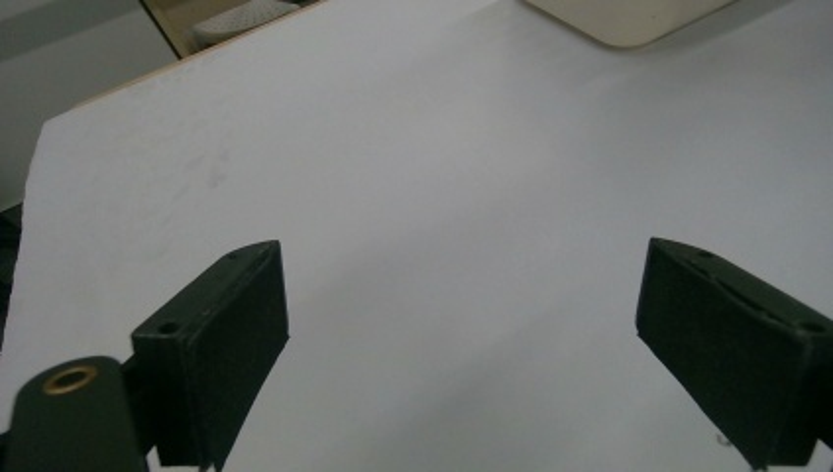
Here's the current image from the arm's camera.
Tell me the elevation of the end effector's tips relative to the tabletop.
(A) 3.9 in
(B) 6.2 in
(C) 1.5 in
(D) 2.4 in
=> (D) 2.4 in
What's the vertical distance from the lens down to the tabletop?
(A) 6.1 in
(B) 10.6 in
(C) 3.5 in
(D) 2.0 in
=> (A) 6.1 in
